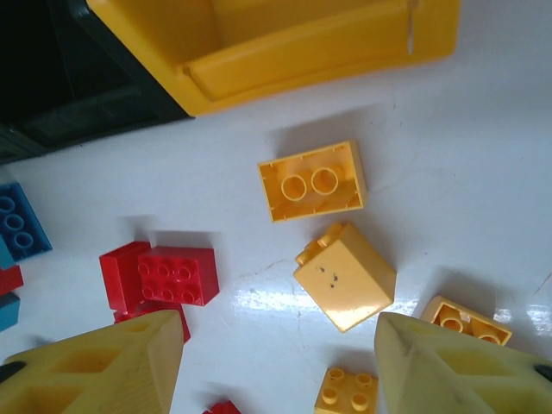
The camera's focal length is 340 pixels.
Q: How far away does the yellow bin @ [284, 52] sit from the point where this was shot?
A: I'd estimate 13.6 centimetres.
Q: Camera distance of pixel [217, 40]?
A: 18.0 centimetres or so.
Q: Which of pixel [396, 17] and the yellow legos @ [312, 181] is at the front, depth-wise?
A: Pixel [396, 17] is closest.
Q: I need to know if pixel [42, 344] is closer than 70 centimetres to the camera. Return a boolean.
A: true
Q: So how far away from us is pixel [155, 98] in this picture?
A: I'd estimate 16.2 centimetres.
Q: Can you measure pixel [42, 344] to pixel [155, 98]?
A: Close to 29.6 centimetres.
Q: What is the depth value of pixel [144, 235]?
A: 24.2 centimetres from the camera.
